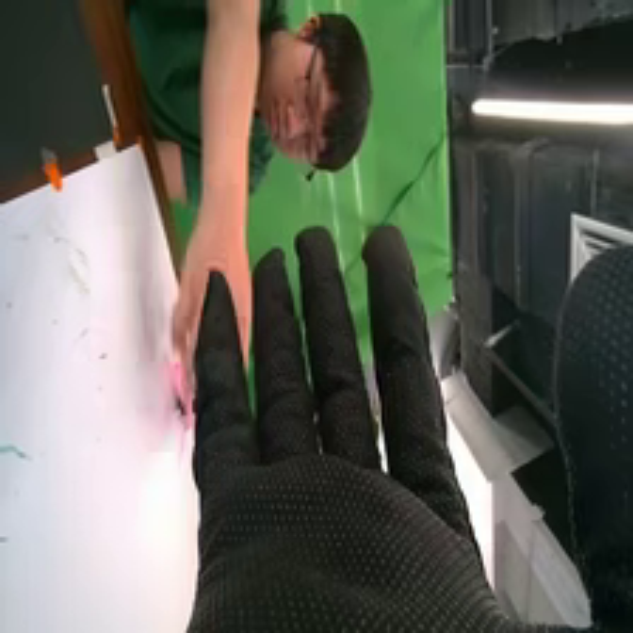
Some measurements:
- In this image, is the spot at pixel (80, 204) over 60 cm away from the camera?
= no
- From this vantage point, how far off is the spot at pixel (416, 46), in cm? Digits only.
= 150
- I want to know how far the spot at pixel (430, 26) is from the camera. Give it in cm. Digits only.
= 150
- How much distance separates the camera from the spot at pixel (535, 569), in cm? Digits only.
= 256
